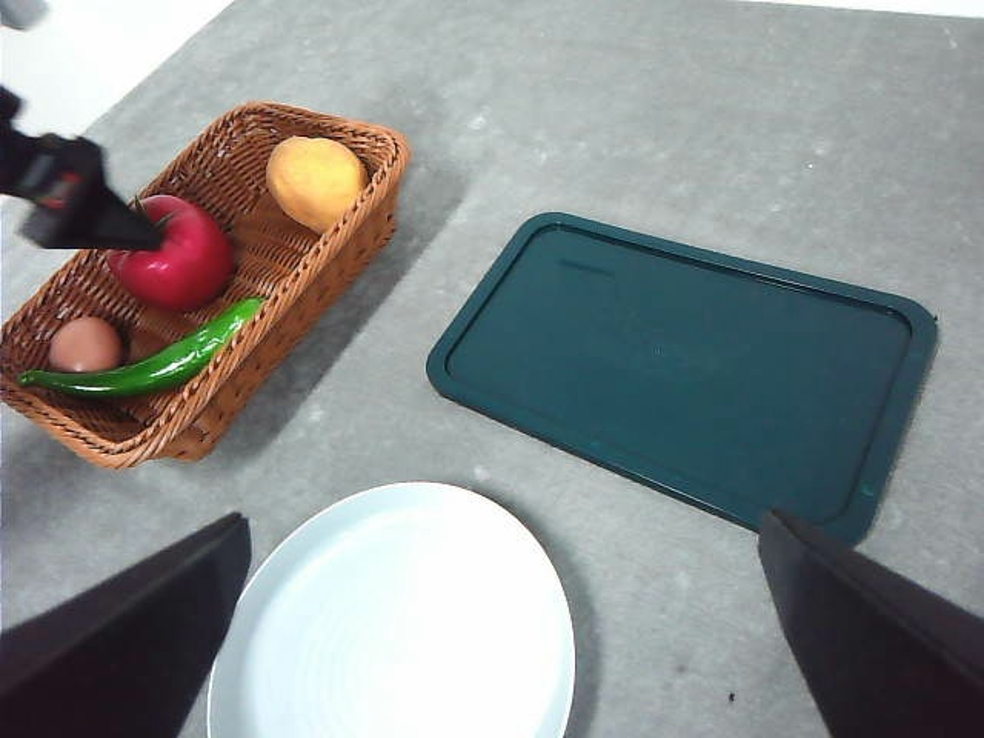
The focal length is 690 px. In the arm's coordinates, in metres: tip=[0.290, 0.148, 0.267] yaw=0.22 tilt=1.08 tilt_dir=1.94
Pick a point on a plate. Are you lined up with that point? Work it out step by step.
Plate: at (398, 615)
Where the gripper would land if lowered straight down: below the picture
Offset right in the picture ~ -0.118 m
Offset up in the picture ~ 0.073 m
Picture right, in the arm's axes = (cos(yaw), sin(yaw)) = (cos(0.22), sin(0.22)) = (0.976, 0.218)
Picture up, in the arm's axes = (-sin(yaw), cos(yaw)) = (-0.218, 0.976)
Move = offset right * picture right + offset up * picture up = -0.118 * (0.976, 0.218) + 0.073 * (-0.218, 0.976) = (-0.131, 0.046) m
Goal = tip + move = (0.290, 0.148) + (-0.131, 0.046) = (0.159, 0.194) m
Length of the move = sqrt((-0.131)**2 + 0.046**2) = 0.139 m
Lined up (within 0.02 m)? 0.139 >= 0.02, so no
